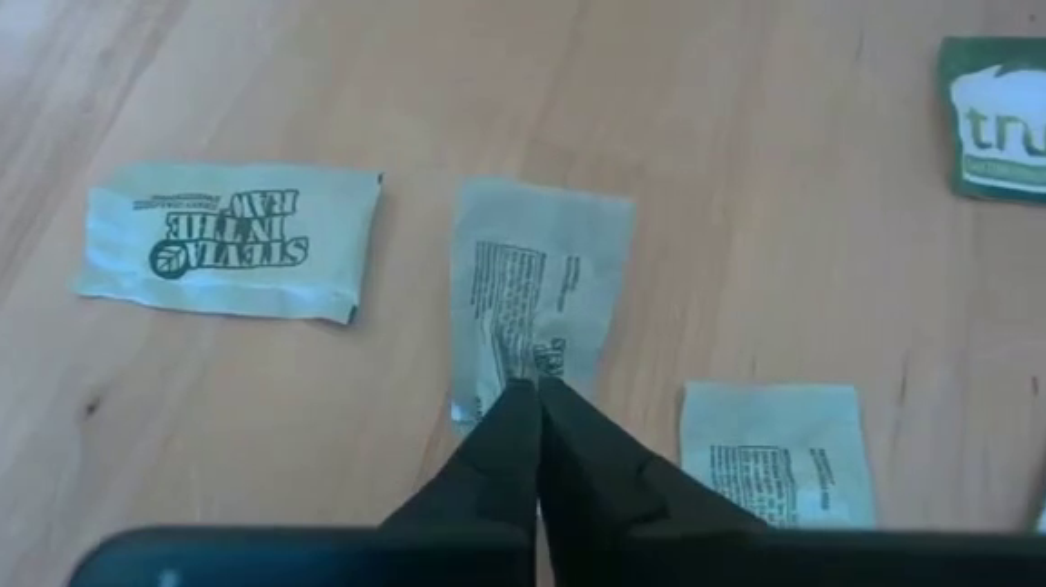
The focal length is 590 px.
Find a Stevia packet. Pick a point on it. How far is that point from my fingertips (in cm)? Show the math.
Where the fingertips would meet: at (532, 423), depth ~ 10.9 cm
Stevia packet: at (231, 240), depth ~ 12.4 cm
Ahead = object depth - fingertip depth = 12.4 - 10.9 = 1.5 cm
Right of the fingertips ~ -6.2 cm
Down from the fingertips ~ -3.6 cm
Distance = sqrt(ahead**2 + right**2 + down**2) = sqrt(1.5**2 + (-6.2)**2 + (-3.6)**2) = 7.3 cm
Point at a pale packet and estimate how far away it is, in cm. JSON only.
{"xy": [535, 288], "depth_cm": 11.5}
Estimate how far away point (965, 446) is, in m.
0.109
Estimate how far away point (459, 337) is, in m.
0.115
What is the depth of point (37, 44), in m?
0.143
